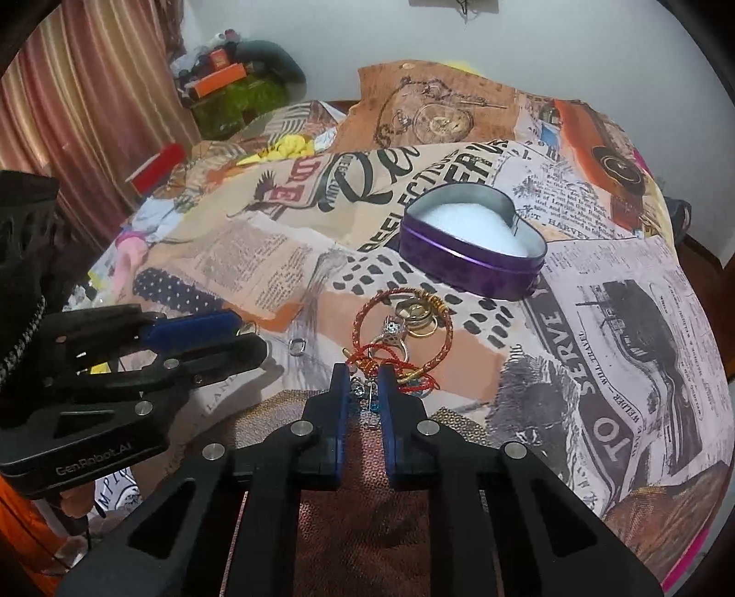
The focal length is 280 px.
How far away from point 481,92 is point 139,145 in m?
1.79

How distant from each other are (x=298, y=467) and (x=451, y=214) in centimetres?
19.5

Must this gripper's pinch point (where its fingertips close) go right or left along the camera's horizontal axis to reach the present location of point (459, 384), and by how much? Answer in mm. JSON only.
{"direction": "right", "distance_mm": 47}

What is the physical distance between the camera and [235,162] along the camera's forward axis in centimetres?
75.9

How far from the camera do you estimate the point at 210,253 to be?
23.8 centimetres

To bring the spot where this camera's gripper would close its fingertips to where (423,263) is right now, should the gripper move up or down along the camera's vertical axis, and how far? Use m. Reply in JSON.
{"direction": "up", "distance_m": 0.063}

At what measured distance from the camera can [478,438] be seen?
10.1cm

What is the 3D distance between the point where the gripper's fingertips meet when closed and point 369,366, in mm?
11

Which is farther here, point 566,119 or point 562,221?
point 566,119

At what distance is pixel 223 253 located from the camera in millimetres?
235

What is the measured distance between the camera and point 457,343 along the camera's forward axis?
0.471ft

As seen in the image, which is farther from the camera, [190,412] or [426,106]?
[426,106]

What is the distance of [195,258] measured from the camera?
24.0 cm

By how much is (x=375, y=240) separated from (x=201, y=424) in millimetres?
190

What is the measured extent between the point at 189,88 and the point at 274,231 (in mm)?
1649

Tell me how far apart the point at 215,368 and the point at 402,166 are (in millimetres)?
318

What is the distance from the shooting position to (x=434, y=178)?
269mm

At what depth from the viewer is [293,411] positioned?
5.12 inches

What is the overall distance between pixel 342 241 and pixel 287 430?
184 mm

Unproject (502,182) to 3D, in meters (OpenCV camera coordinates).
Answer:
(0.160, -0.134, 0.264)

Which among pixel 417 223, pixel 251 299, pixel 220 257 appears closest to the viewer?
pixel 417 223

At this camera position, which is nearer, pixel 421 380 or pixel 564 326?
pixel 421 380

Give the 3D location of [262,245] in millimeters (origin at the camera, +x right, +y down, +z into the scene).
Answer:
(-81, -49, 229)

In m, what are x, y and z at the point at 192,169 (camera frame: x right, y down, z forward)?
(-0.550, -0.446, 0.754)

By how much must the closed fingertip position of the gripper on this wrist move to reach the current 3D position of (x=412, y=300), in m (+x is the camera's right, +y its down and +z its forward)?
(0.032, -0.038, 0.041)

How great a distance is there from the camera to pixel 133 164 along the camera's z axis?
114.0 centimetres

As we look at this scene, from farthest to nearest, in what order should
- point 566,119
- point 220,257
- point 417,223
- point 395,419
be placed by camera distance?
1. point 566,119
2. point 220,257
3. point 417,223
4. point 395,419
